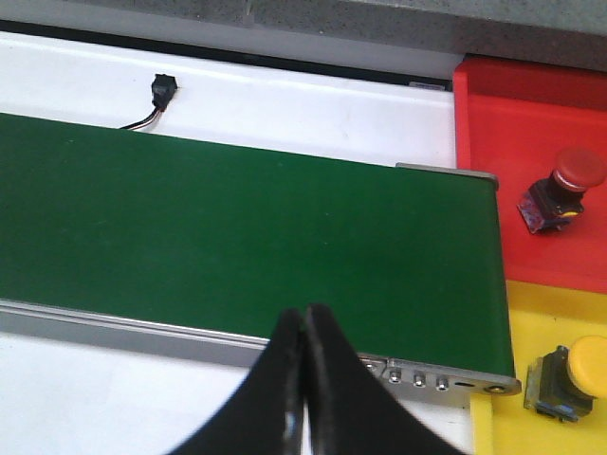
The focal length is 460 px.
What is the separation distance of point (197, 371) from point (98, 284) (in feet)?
0.314

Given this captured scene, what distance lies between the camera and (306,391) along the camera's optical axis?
0.309 ft

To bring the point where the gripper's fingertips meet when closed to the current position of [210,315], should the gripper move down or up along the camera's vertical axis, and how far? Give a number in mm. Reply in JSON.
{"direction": "down", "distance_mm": 28}

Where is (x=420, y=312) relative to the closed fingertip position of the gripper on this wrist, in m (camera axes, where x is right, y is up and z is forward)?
(0.070, -0.027, 0.174)

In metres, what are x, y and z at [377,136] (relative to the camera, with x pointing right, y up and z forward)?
(0.070, 0.081, 0.461)

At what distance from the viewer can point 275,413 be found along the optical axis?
7.1cm

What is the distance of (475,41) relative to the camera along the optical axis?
43.7cm

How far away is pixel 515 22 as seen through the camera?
1.363 ft

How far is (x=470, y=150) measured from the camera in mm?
453

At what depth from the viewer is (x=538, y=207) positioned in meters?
0.385

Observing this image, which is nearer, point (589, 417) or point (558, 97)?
point (589, 417)

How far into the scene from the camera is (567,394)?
29.8 cm

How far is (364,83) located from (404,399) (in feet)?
1.055

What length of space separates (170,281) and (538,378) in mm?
254

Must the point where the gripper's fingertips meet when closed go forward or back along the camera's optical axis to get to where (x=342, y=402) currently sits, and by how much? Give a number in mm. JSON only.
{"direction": "back", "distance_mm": 43}

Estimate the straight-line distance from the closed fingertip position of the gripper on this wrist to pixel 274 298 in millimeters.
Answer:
179

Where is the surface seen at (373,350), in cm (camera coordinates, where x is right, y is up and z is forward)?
(4.0, -7.9, 27.8)

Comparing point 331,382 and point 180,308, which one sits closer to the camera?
point 331,382

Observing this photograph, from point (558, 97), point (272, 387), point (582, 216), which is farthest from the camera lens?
point (558, 97)

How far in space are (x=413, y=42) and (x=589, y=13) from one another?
0.517ft

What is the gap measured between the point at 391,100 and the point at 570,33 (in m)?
0.167

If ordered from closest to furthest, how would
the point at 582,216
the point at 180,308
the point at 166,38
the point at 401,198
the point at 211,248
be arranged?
the point at 180,308 < the point at 211,248 < the point at 401,198 < the point at 582,216 < the point at 166,38

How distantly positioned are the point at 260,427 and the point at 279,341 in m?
0.028

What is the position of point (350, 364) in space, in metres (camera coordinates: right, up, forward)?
(0.008, -0.027, 0.086)

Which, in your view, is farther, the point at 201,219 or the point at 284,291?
the point at 201,219

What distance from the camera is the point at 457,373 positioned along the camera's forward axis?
0.270 meters

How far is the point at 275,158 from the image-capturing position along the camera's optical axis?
352mm
